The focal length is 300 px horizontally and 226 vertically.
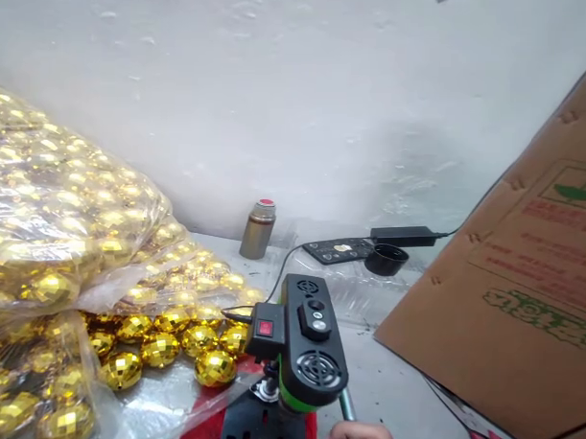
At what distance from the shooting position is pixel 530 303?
418mm

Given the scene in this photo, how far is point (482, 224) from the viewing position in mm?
433

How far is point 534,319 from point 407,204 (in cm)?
46.2

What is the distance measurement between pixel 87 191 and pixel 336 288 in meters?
0.478

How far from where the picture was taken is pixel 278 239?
814mm

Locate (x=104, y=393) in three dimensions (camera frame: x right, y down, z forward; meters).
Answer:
(-0.222, 0.273, 0.319)

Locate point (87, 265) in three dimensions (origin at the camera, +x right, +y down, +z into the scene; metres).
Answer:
(-0.235, 0.070, 0.308)

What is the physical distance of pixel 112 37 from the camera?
22.73 inches

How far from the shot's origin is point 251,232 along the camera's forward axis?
69.9 centimetres

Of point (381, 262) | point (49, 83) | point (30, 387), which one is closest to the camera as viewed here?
point (30, 387)

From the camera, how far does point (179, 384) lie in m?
0.393

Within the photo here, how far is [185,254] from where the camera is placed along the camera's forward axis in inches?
22.28

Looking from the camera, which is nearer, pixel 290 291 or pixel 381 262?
pixel 290 291

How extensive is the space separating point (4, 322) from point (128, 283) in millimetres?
130

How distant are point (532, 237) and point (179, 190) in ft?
2.351

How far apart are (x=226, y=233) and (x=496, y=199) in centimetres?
61.0

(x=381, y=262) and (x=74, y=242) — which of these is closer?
(x=74, y=242)

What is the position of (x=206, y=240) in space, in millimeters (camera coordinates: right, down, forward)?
(-241, 80, 800)

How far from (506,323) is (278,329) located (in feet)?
1.081

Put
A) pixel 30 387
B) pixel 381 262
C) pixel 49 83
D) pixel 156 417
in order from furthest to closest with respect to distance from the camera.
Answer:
pixel 49 83 → pixel 381 262 → pixel 156 417 → pixel 30 387

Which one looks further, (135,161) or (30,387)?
(135,161)

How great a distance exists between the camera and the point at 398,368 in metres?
0.523

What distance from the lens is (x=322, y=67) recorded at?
628mm
